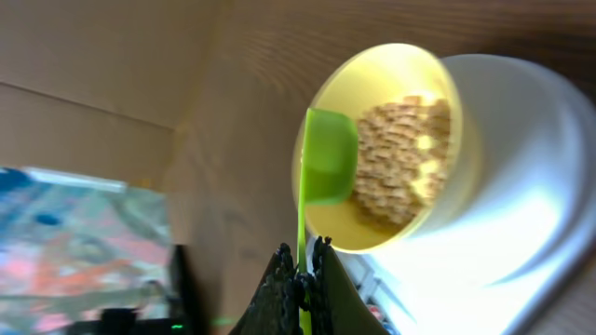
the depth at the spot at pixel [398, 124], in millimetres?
Close to 199mm.

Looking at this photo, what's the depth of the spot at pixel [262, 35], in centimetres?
Maybe 54cm.

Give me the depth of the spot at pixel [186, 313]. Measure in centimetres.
Roughly 50cm.

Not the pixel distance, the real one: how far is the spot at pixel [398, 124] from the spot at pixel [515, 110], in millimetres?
65mm or so.

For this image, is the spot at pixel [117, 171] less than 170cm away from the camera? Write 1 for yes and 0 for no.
1

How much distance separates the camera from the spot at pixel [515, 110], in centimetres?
Estimated at 15cm.

